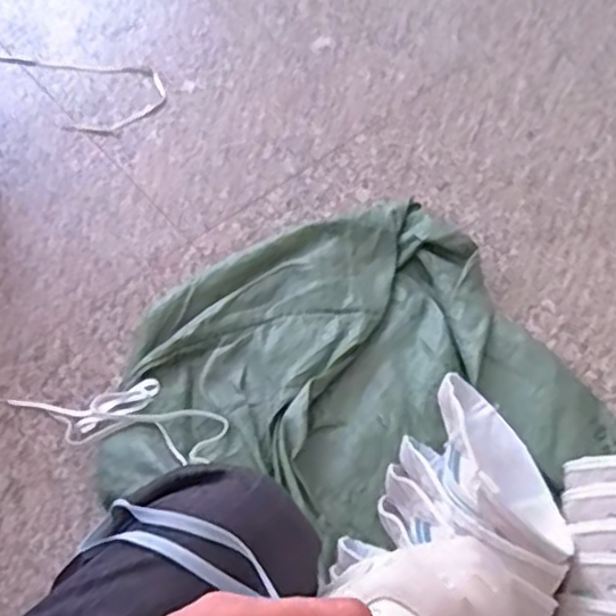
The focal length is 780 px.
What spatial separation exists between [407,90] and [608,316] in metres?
0.459

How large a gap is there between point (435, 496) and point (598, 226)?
53.6 cm

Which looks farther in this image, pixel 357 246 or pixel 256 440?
pixel 357 246

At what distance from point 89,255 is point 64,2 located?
19.88 inches

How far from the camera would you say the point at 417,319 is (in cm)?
103.2

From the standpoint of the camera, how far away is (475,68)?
129.5 centimetres

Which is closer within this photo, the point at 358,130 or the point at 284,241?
the point at 284,241

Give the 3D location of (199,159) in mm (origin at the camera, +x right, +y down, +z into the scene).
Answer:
(-161, -216, 1152)

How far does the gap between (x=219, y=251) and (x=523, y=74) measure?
576mm

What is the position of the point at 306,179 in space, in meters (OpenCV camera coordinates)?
(-0.005, -0.185, 1.154)

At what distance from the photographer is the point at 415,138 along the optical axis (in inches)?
47.57

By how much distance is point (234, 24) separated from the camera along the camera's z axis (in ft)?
4.303

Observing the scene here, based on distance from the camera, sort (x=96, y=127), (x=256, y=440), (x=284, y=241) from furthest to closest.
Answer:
(x=96, y=127) → (x=284, y=241) → (x=256, y=440)

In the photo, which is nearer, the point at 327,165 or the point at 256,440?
the point at 256,440

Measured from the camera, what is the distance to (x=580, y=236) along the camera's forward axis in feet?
3.724

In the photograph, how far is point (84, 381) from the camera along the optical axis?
950 mm

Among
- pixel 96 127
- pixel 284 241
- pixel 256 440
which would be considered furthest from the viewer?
pixel 96 127

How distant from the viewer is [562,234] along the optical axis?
1.135 meters

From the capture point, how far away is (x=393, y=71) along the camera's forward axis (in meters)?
1.281

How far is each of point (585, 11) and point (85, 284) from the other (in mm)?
946

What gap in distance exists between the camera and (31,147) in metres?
1.128

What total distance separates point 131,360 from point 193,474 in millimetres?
494

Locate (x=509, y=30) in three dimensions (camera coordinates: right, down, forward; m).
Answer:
(0.320, -0.446, 1.350)
